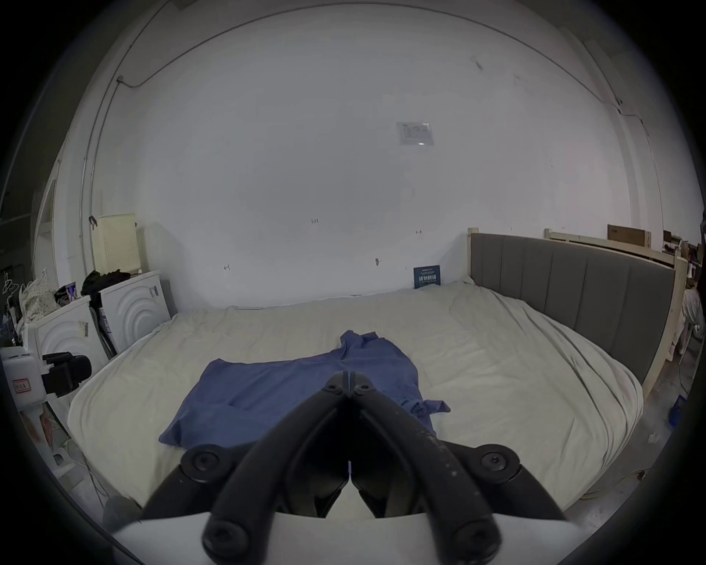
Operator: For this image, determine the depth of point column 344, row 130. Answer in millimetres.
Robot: 1033 millimetres
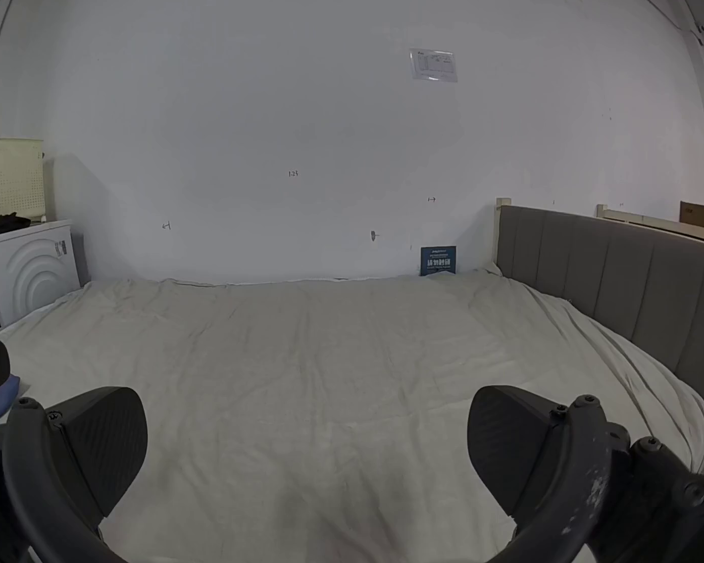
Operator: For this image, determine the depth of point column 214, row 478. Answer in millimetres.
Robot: 315 millimetres
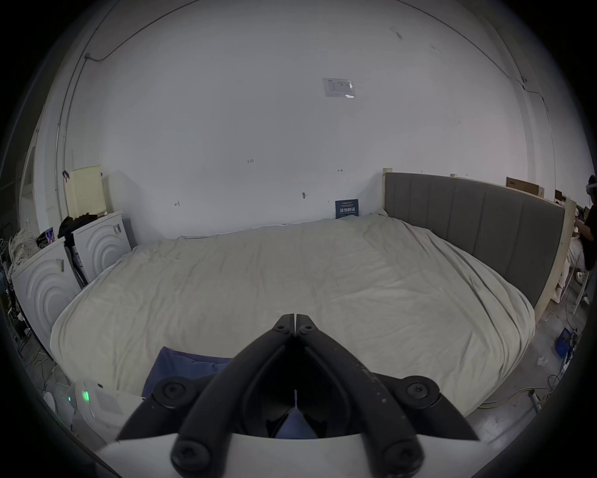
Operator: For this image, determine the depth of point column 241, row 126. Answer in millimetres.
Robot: 997 millimetres
